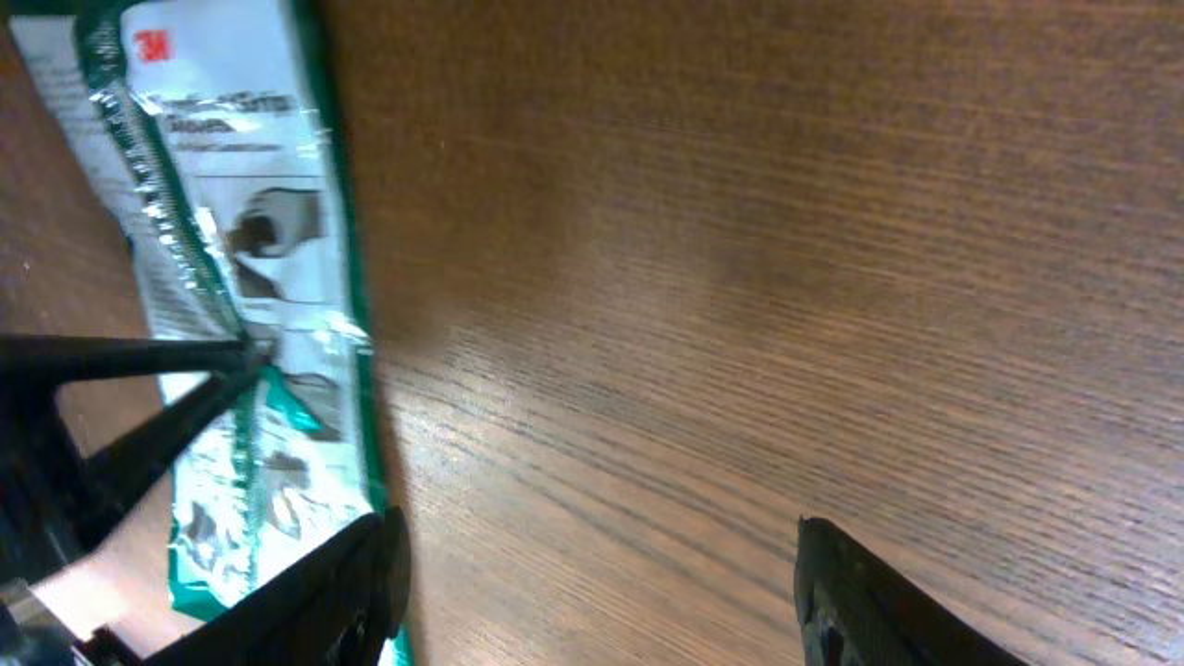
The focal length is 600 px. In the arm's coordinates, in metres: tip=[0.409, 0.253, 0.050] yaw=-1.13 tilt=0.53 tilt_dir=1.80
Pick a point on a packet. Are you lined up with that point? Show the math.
Packet: at (182, 86)
Going straight down, the gripper lands at: (707, 412)
Offset right in the image ≈ -0.198 m
Offset up in the image ≈ 0.077 m
Image right, in the arm's axes = (cos(yaw), sin(yaw)) = (cos(-1.13), sin(-1.13)) = (0.427, -0.904)
Image up, in the arm's axes = (-sin(yaw), cos(yaw)) = (0.904, 0.427)
Move = offset right · image right + offset up · image up = -0.198 · (0.427, -0.904) + 0.077 · (0.904, 0.427) = (-0.015, 0.212) m
Target = tip + move = (0.409, 0.253) + (-0.015, 0.212) = (0.394, 0.465) m
Distance to move = √((-0.015)² + 0.212²) = 0.213 m
Lined up (within 0.02 m)? 0.213 ≥ 0.02, so no
